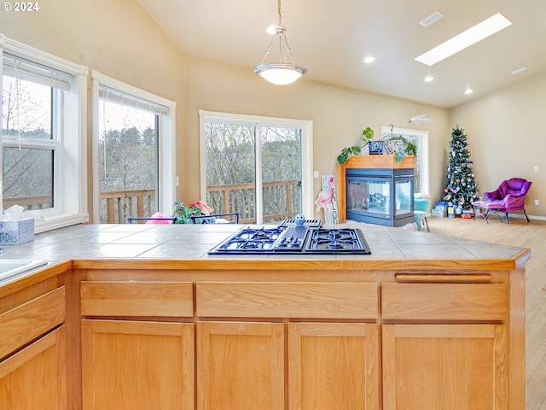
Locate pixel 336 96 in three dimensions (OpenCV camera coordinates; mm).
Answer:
(1087, -1845, 6469)

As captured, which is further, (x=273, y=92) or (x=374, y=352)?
(x=273, y=92)

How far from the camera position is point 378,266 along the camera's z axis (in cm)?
142

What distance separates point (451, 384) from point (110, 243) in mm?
1575

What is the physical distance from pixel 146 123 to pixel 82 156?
1277mm

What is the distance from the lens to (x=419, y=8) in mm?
4113

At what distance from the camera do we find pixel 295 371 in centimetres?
146

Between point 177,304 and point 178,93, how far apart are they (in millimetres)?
3442

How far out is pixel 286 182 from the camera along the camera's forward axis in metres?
5.88

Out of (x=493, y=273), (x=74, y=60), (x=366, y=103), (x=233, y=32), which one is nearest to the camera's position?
(x=493, y=273)

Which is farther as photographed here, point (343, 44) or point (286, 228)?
point (343, 44)

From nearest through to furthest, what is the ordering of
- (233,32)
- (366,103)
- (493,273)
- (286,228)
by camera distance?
(493,273)
(286,228)
(233,32)
(366,103)

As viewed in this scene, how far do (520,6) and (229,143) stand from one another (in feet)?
13.0

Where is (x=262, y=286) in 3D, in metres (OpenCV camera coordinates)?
(-0.04, 0.31, 1.45)

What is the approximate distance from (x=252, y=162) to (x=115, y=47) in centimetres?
256

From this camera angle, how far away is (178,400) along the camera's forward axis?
4.91 ft

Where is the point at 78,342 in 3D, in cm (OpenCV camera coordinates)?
(-78, 55, 152)

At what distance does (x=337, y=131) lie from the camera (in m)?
6.52

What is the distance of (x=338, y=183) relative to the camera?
260 inches

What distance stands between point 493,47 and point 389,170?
7.89 ft

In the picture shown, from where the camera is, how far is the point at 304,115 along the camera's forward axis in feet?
19.5

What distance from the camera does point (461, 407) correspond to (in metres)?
1.44

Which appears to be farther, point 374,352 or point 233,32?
point 233,32
